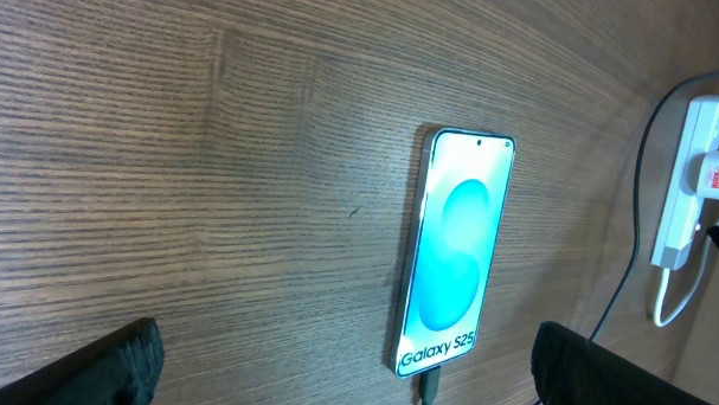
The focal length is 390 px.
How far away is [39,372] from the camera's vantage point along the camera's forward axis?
64 millimetres

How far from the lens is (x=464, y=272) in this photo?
0.762 ft

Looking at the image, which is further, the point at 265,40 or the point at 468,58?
the point at 468,58

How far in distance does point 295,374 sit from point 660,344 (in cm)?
70.3

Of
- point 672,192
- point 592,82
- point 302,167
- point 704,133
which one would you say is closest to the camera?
point 302,167

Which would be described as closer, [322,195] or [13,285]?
[13,285]

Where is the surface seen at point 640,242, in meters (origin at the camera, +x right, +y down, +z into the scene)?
(0.321, 0.045, 0.441)

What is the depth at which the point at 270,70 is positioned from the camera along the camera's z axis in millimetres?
142

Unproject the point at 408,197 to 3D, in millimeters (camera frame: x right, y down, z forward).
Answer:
(25, -3, 201)

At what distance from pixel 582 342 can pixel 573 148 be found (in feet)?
0.83

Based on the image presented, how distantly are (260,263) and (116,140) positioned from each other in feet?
0.23

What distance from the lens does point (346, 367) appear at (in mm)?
205

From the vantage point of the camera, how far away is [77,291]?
4.83 inches

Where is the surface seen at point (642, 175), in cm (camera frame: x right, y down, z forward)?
(29.0, -2.7, 39.4)

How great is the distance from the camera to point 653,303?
539 millimetres

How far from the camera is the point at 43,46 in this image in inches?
4.08

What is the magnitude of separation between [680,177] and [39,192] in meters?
0.57

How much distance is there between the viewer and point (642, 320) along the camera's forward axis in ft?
1.75

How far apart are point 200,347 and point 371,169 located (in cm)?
10.6

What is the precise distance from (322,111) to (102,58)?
0.08m

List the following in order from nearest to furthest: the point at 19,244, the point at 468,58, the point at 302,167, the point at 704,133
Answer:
the point at 19,244 < the point at 302,167 < the point at 468,58 < the point at 704,133

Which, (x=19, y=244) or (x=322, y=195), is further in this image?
(x=322, y=195)

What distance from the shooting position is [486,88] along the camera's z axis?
0.711ft
